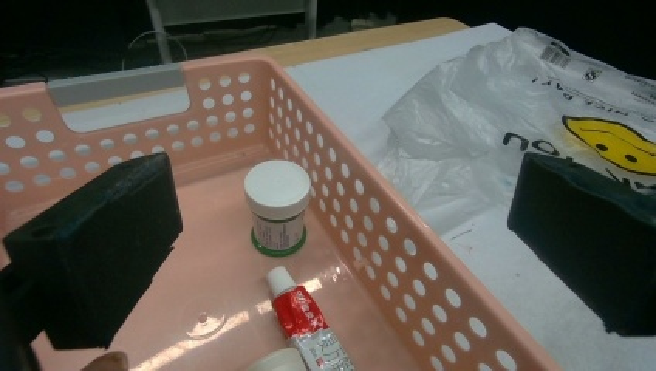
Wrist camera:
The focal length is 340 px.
true width of the white-lidded jar at <276, 183>:
3 centimeters.
the white-lidded jar at <276, 183> span:
7 centimeters.
Euclidean the white-lidded jar at <276, 183>–the pink basket at <415, 317>:
11 centimeters.
